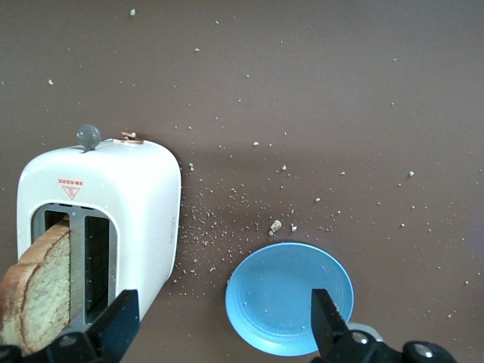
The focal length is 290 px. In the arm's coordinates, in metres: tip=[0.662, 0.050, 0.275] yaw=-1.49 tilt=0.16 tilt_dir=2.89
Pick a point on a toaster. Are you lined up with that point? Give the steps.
Toaster: pixel (114, 205)
Where the gripper would land: (247, 181)
Gap right in the image ≈ -0.121 m
Gap up in the image ≈ 0.016 m (measured in the arm's xy plane; from this camera angle, the point appears below the landing spot)
Image right, in the arm's axes = (cos(yaw), sin(yaw)) = (cos(-1.49), sin(-1.49)) = (0.081, -0.997)
Image up, in the arm's axes = (-sin(yaw), cos(yaw)) = (0.997, 0.081)
Move = gap right × image right + gap up × image up = -0.121 × (0.081, -0.997) + 0.016 × (0.997, 0.081) = (0.006, 0.122) m
Goal = tip + move = (0.662, 0.050) + (0.006, 0.122) = (0.668, 0.172) m
Length of the move = √(0.006² + 0.122²) = 0.122 m
Lined up (within 0.02 m)? 0.122 ≥ 0.02, so no
